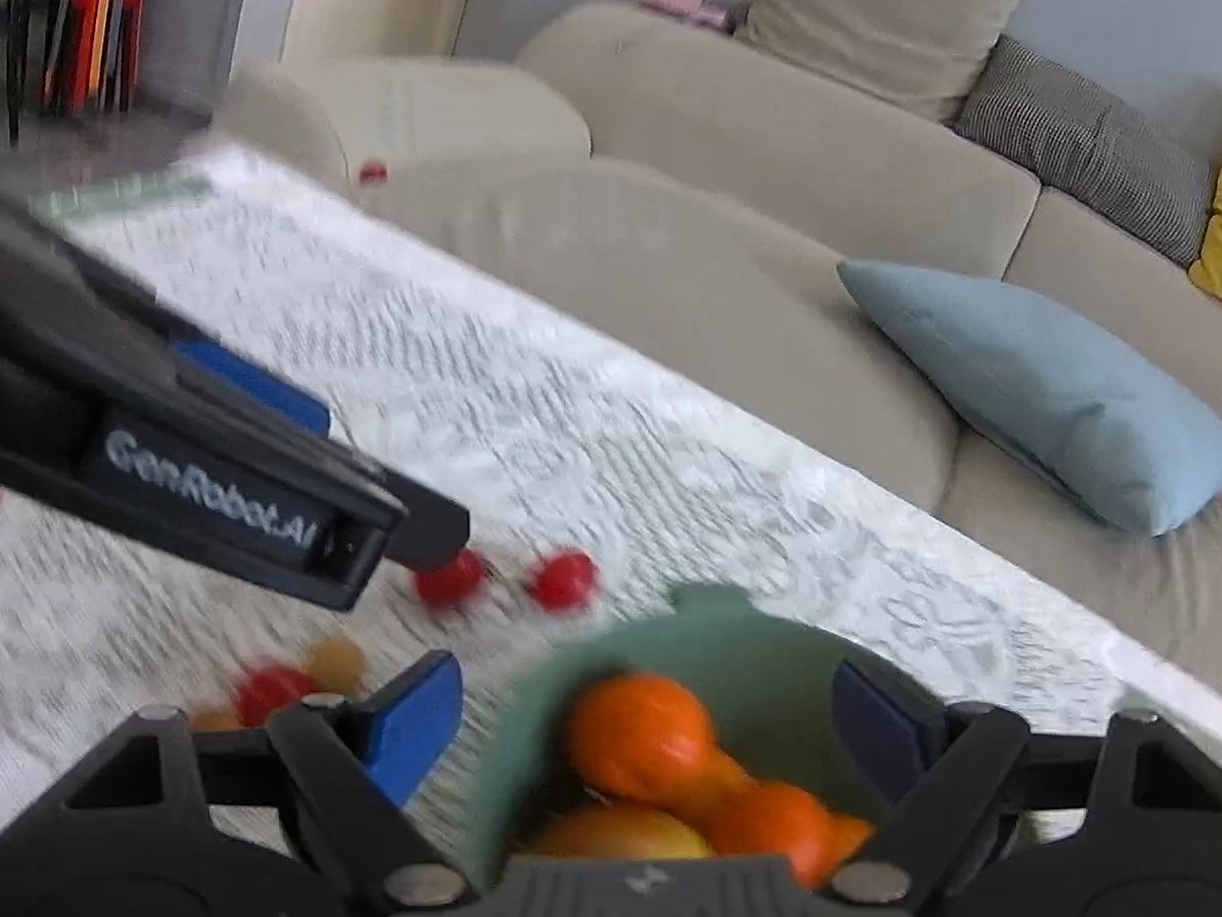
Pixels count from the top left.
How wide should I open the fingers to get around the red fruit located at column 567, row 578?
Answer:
29 millimetres
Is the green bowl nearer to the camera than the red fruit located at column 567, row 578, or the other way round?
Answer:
the green bowl
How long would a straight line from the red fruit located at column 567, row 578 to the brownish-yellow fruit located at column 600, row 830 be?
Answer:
151 millimetres
